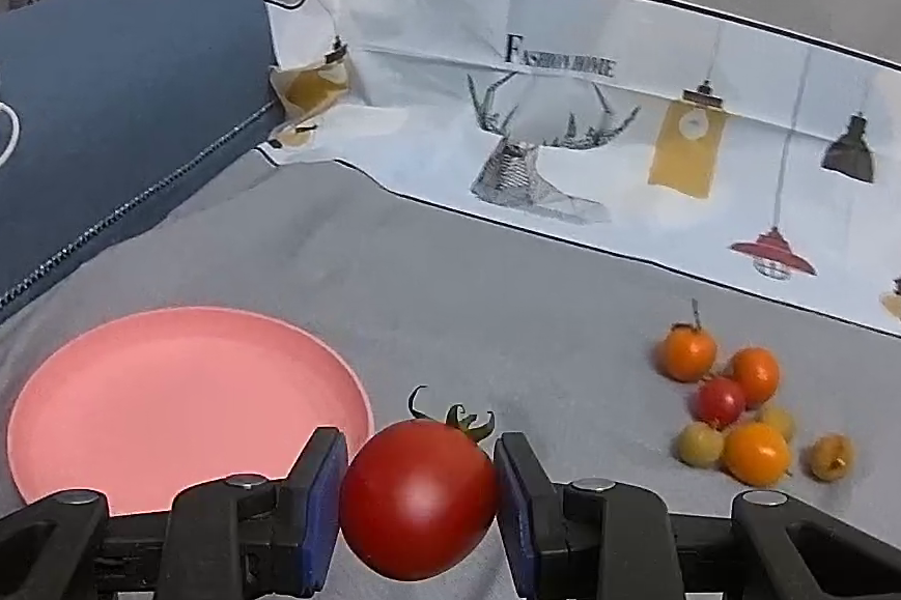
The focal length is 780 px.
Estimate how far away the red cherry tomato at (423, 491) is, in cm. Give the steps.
True span ≈ 2.8 cm
Edges: (359, 556), (474, 441)
Apparent span = √((474 - 359)² + (556 - 441)²) = 163 px
Depth = focal length · true span / apparent span = 780 · 2.8 / 163 = 13.4 cm
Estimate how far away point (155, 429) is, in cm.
41.2
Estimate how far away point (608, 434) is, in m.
0.452
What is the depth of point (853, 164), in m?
0.688
